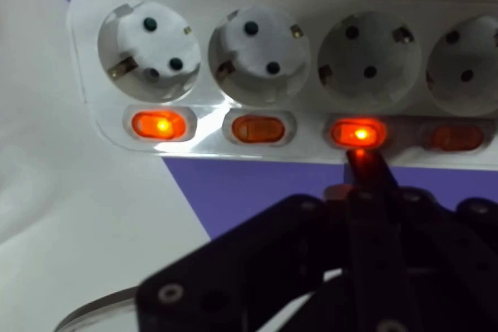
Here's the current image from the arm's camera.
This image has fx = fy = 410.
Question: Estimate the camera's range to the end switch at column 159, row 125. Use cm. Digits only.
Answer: 17.0

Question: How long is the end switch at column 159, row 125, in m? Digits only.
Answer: 0.024

